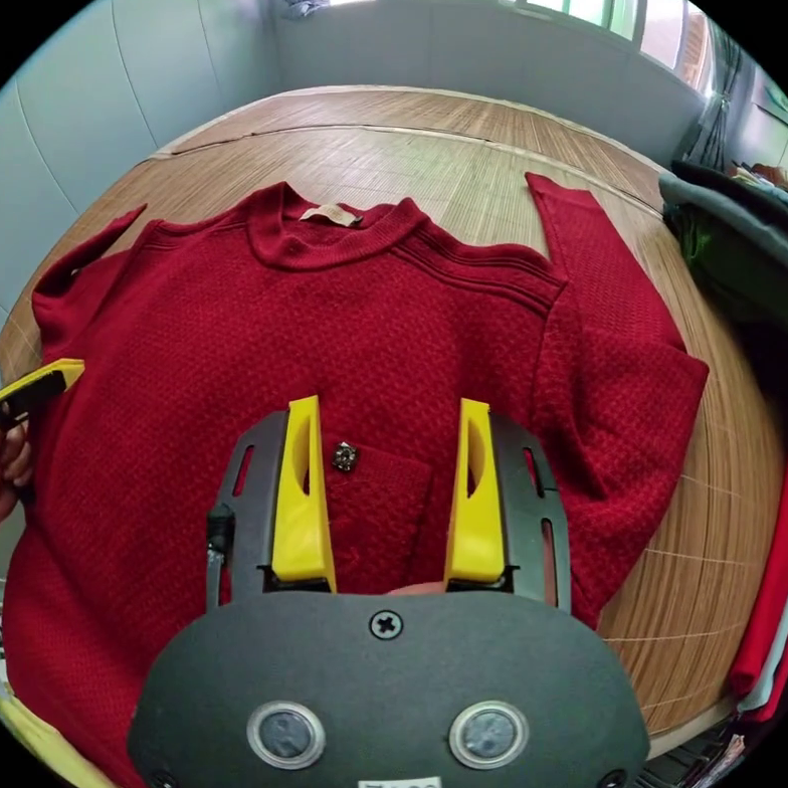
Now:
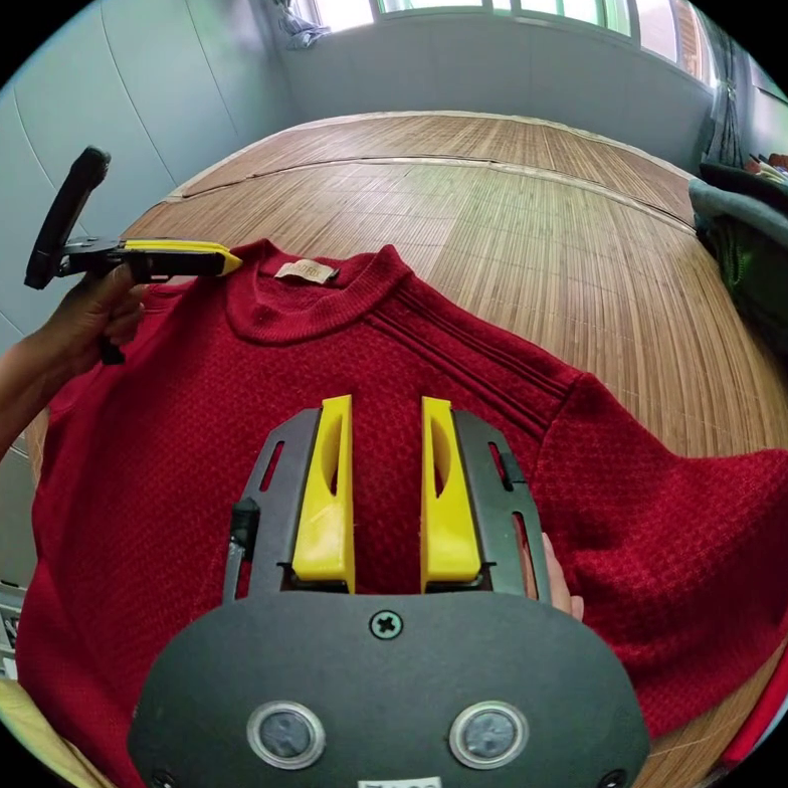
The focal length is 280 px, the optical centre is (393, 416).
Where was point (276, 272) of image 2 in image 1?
[302, 215]
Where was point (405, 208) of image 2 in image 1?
[412, 170]
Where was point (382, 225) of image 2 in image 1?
[393, 183]
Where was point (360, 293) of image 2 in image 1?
[384, 231]
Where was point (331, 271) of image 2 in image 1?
[353, 217]
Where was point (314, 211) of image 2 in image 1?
[324, 167]
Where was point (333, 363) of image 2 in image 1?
[365, 283]
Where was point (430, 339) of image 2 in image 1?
[447, 269]
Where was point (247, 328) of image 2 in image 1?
[277, 258]
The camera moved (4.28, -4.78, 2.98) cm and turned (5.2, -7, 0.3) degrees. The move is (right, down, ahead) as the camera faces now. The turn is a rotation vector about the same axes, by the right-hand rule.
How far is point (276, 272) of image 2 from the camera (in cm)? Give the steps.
Same point in image 1: (302, 215)
Lens distortion: too large to triangulate
Estimated depth ~ 23.7 cm
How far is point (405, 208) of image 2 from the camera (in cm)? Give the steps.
Same point in image 1: (412, 170)
Lens distortion: too large to triangulate
Estimated depth ~ 26.4 cm
